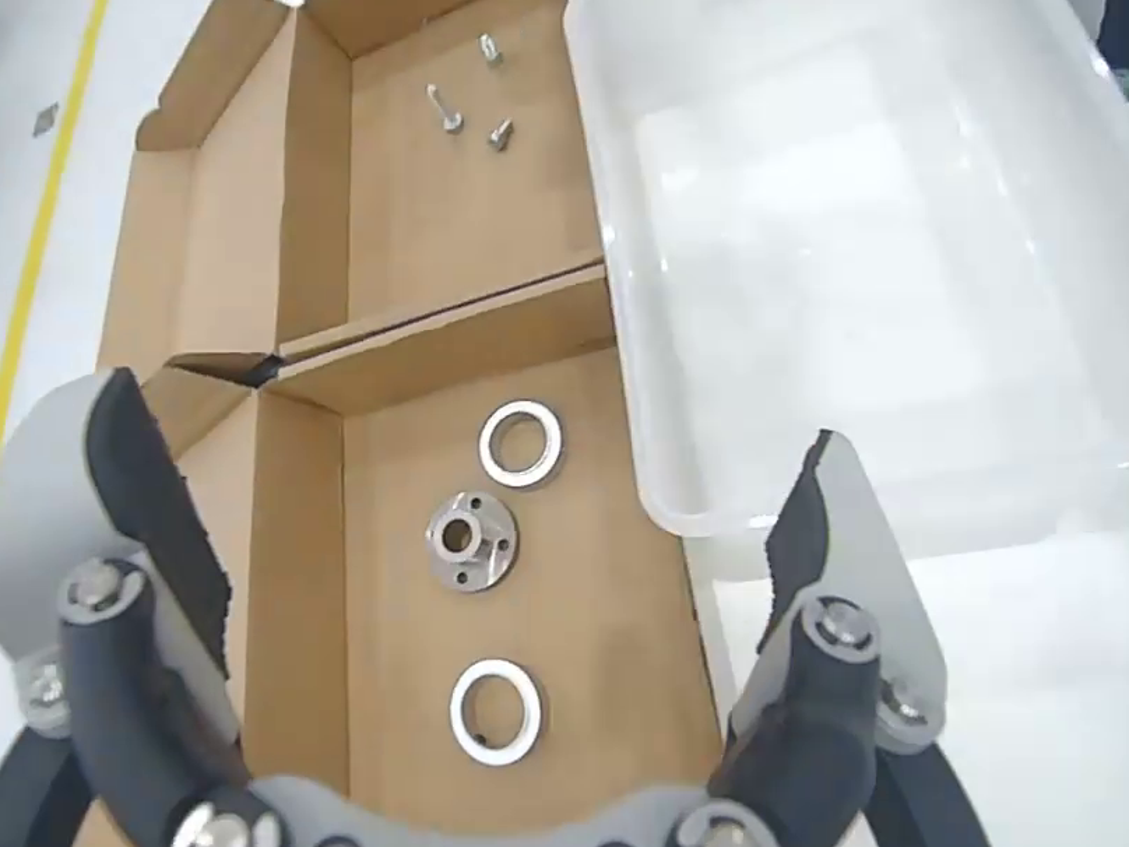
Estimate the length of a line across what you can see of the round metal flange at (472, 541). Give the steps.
True size ≈ 5.0 cm
Endpoints: (426, 541), (517, 541)
Size in pixels = 517 - 426 = 91 px
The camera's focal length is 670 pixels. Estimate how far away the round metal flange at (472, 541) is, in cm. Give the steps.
Depth = focal length · true size / size in pixels = 670 · 5.0 / 91 = 36.8 cm
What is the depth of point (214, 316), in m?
0.513
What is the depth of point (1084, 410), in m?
0.278
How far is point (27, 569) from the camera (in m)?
0.085
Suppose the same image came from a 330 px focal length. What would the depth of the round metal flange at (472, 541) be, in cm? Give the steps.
Depth = focal length · true size / size in pixels = 330 · 5.0 / 91 = 18.1 cm
